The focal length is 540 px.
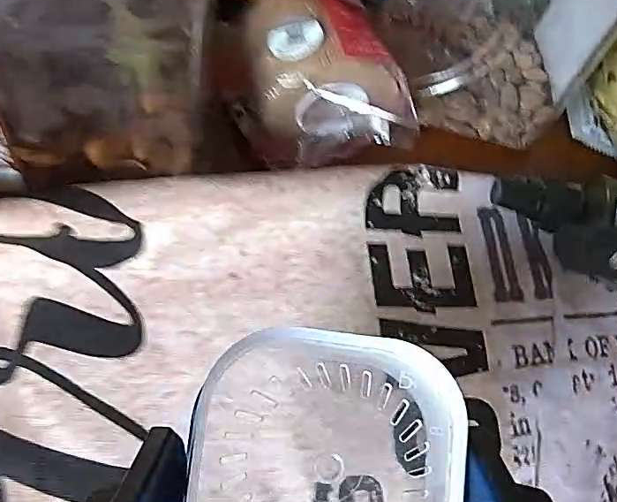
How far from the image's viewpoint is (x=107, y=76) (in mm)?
122

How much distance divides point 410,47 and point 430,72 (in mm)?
14

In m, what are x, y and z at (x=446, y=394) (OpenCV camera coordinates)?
(0.027, 0.027, 0.100)

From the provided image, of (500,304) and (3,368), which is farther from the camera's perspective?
(500,304)

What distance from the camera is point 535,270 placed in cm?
20.5

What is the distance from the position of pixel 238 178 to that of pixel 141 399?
0.074 meters

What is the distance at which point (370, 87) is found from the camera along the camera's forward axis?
7.17 inches

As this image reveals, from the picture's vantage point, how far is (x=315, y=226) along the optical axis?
0.631 ft

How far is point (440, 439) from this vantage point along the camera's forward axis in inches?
3.84

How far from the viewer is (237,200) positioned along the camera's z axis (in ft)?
0.548

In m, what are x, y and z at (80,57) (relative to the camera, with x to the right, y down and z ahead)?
(-0.051, -0.045, 0.110)

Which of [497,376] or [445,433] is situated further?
[497,376]

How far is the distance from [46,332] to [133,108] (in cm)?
7.8

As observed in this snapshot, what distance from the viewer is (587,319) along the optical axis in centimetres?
19.9

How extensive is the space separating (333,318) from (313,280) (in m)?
0.015

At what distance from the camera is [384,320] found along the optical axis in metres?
0.183

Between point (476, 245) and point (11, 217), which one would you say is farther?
point (476, 245)
